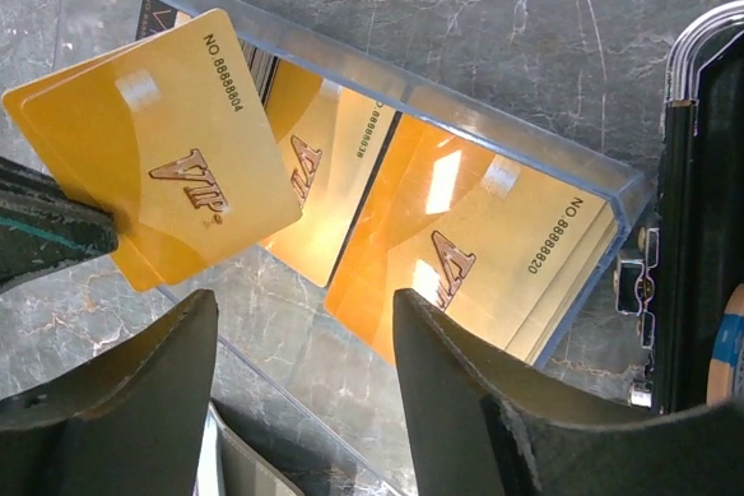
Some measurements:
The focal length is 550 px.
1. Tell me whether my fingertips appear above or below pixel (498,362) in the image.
Above
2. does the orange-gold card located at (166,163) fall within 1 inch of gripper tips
No
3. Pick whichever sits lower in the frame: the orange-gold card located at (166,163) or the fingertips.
The fingertips
